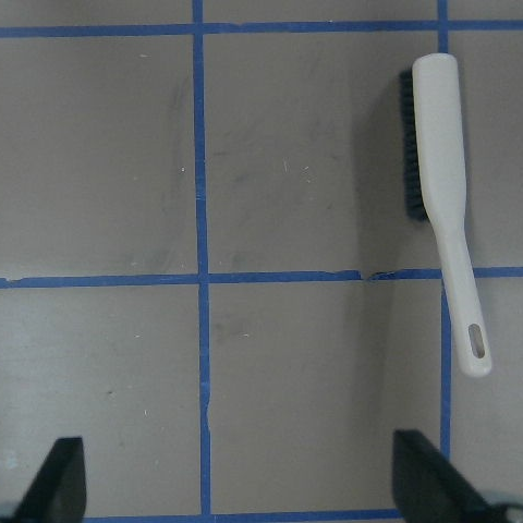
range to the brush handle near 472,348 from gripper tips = 33 centimeters
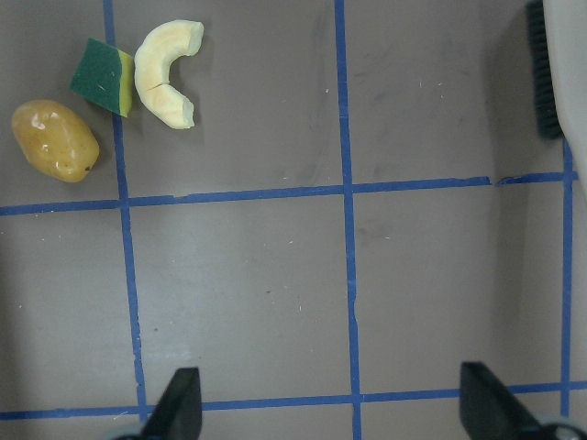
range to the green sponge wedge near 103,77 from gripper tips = 39 centimeters
